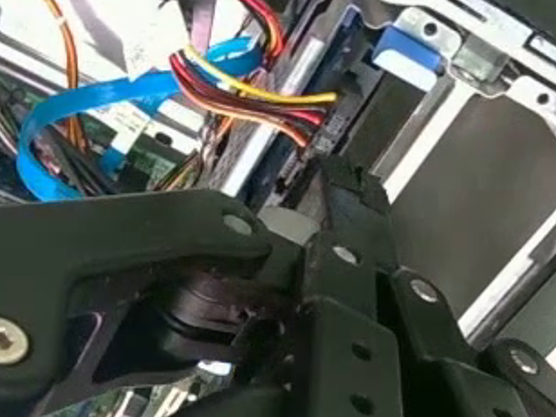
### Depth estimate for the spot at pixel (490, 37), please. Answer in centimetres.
17 cm.

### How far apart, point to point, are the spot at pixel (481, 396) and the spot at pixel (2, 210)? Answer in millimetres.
66 mm.

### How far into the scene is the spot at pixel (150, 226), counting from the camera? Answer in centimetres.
10 cm.

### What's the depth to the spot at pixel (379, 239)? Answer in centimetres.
14 cm.

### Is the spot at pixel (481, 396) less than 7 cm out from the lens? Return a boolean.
False

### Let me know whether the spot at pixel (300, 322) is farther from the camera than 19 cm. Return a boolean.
False

